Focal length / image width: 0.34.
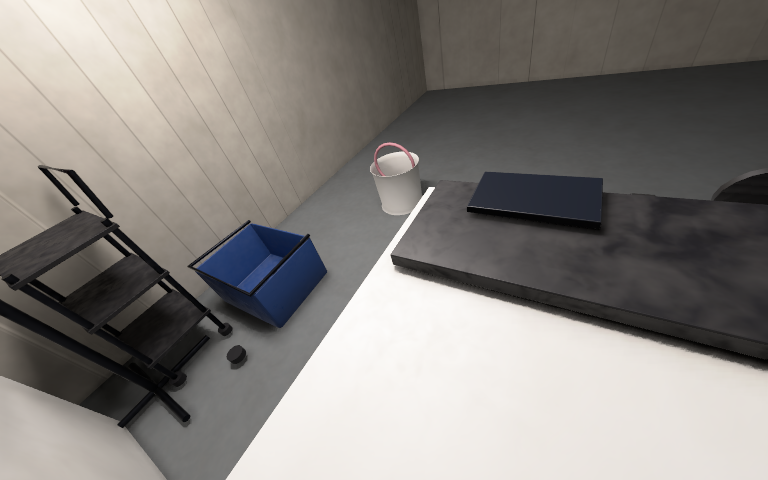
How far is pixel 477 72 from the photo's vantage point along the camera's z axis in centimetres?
407.5

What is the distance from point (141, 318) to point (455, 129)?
10.639ft

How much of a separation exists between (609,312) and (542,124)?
3150 millimetres

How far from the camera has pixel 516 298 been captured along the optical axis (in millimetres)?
346

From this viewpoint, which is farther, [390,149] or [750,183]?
[390,149]

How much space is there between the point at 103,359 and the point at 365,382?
64.51 inches

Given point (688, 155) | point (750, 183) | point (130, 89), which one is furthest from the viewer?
point (688, 155)

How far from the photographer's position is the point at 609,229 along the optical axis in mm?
361

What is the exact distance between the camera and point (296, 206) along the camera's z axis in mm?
2689

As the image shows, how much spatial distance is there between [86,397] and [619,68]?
5.658m

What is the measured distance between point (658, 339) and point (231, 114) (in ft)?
7.995

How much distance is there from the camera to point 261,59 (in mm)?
2142

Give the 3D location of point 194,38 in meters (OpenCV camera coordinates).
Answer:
(-1.183, -1.258, 1.754)

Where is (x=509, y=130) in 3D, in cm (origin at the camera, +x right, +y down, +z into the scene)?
(129.9, -113.3, 290.8)

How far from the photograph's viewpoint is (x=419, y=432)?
0.266 meters

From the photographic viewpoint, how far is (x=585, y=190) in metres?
0.401

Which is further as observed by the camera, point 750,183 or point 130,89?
point 130,89

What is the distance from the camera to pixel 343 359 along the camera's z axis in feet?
1.108

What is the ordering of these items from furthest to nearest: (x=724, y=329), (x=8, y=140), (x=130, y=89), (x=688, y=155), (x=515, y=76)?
(x=515, y=76)
(x=688, y=155)
(x=130, y=89)
(x=8, y=140)
(x=724, y=329)

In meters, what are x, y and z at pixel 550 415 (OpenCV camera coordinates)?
(0.150, 0.158, 0.253)

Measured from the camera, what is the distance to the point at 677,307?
0.897 ft

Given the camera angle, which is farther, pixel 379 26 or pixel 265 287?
pixel 379 26

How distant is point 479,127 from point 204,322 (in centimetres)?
314.0
